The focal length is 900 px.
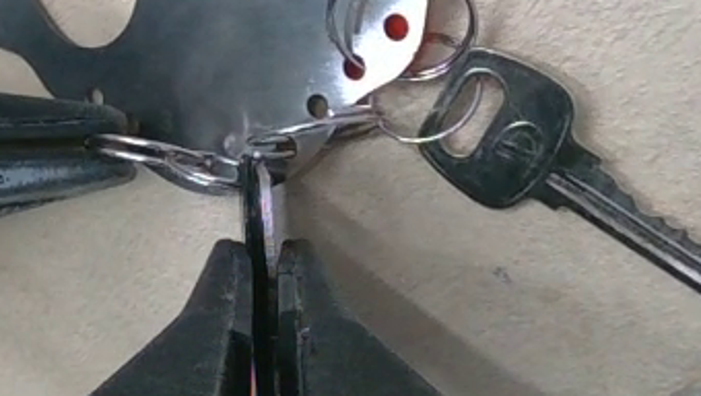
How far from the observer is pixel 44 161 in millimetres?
145

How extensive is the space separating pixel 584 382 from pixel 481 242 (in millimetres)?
27

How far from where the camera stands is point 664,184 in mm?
135

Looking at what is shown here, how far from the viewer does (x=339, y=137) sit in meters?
0.153

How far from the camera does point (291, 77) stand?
15.0 centimetres

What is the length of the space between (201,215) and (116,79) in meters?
0.030

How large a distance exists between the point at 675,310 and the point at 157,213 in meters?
0.093

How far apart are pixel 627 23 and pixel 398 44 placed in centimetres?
3.4

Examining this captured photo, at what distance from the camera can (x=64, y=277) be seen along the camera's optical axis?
0.186 metres

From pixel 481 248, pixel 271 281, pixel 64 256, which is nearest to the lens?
pixel 271 281

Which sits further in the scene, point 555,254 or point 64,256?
point 64,256

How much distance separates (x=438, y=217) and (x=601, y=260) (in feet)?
0.086

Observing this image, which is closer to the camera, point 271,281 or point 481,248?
point 271,281

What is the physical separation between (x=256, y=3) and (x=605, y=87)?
58 millimetres

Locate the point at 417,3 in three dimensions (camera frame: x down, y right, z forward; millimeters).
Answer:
(-30, 10, 139)

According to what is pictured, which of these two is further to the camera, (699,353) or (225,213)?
(225,213)

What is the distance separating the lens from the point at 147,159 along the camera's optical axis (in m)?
0.160

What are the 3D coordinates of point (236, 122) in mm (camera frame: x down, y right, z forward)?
(-13, -20, 156)

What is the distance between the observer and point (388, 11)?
14.1 cm

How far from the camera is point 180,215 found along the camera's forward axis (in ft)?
0.559

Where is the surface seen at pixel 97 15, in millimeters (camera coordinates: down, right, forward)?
(-35, -48, 167)

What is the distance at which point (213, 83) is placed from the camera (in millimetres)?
157

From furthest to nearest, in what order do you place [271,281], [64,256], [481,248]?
[64,256] → [481,248] → [271,281]
